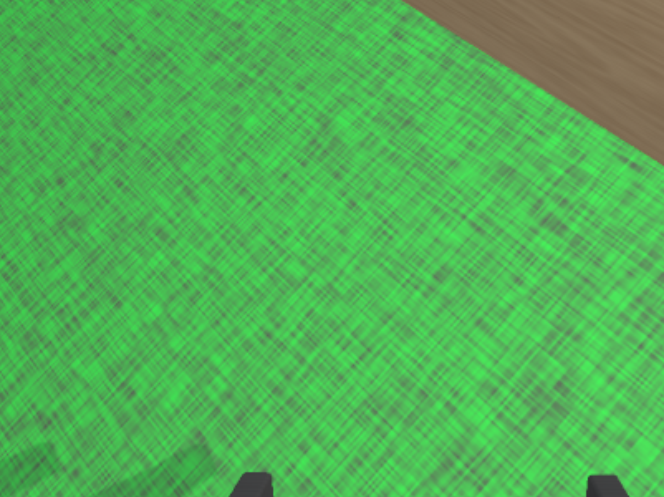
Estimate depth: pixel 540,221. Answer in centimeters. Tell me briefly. From the viewpoint of this photo, pixel 540,221 is 26.2 centimeters away.
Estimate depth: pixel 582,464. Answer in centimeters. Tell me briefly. From the viewpoint of this photo, pixel 582,464 is 21.3 centimeters away.
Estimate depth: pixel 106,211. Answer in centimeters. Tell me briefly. From the viewpoint of this photo, pixel 106,211 is 37.1 centimeters away.
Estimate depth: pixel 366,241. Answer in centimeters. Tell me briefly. From the viewpoint of this photo, pixel 366,241 is 29.6 centimeters away.
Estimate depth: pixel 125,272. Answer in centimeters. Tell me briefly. From the viewpoint of this photo, pixel 125,272 is 34.8 centimeters away.
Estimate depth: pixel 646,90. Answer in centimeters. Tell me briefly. From the viewpoint of this photo, pixel 646,90 is 54.2 centimeters away.
